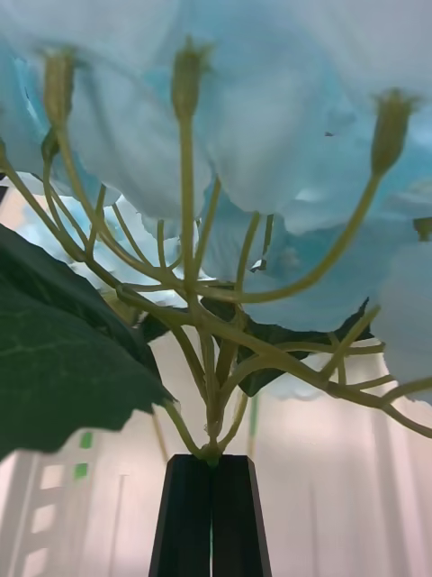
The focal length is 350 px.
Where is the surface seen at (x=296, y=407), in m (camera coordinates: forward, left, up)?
(0.314, -0.074, -0.106)

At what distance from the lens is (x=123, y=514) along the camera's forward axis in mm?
294

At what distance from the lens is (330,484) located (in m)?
0.287

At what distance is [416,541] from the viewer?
0.880ft

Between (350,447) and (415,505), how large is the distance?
0.061 m

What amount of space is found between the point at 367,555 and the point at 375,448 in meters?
0.077

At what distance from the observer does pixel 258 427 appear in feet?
1.019

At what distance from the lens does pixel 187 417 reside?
0.321 meters

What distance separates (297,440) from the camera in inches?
11.92

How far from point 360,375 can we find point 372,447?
0.060 meters

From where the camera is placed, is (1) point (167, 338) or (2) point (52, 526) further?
(1) point (167, 338)

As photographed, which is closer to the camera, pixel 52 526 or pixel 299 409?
pixel 52 526

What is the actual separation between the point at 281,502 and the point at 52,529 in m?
0.175

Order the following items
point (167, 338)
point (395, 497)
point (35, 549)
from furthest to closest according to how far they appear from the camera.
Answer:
point (167, 338)
point (395, 497)
point (35, 549)

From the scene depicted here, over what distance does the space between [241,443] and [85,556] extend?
155 mm

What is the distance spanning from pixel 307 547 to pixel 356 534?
0.132 ft

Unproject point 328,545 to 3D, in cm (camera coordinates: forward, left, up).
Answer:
(27.0, -8.8, -19.9)

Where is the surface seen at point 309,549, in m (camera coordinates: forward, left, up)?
(0.270, -0.074, -0.202)

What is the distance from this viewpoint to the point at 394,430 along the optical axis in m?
0.300

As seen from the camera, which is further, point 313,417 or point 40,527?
point 313,417

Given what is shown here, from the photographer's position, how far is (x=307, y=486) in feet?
0.945

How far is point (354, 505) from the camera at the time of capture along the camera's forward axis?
0.917 feet

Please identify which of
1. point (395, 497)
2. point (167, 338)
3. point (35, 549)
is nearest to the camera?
point (35, 549)
